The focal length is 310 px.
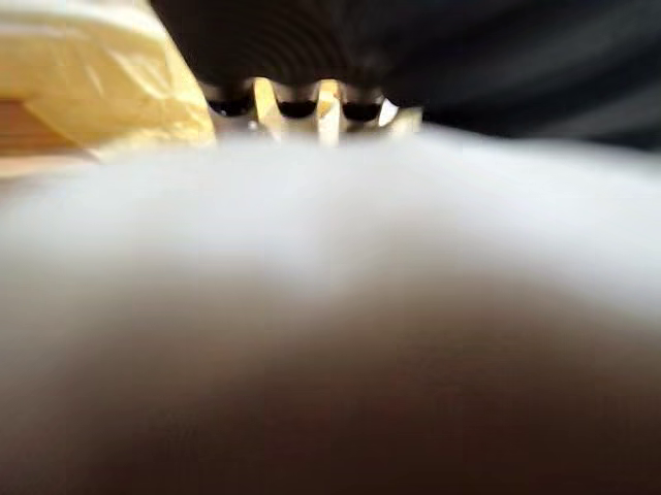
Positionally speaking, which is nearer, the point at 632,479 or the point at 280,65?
the point at 632,479

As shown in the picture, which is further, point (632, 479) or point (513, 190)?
point (513, 190)

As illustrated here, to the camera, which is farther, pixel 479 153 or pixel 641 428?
pixel 479 153

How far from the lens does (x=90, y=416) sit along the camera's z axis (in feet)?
0.209

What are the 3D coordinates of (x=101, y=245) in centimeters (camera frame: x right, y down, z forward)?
(-6.6, -0.3, 8.7)

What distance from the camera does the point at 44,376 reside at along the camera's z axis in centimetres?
6.9

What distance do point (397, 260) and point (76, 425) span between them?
2.95 inches

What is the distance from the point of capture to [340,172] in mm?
91

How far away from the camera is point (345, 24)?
0.179ft

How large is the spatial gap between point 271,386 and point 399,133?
80mm

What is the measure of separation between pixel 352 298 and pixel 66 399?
2.54 inches

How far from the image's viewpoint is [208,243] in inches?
3.21

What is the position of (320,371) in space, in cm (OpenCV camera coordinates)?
(-0.4, 2.2, 6.0)

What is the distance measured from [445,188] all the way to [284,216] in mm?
43

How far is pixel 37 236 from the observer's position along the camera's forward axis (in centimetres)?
9.2

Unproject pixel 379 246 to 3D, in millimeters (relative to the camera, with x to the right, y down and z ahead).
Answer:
(10, -2, 74)

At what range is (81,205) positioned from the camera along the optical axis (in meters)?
0.097

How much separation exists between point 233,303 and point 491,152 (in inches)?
3.06

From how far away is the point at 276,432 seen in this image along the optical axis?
0.056 metres

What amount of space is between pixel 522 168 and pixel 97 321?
11.1 centimetres

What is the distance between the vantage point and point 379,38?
0.054 meters
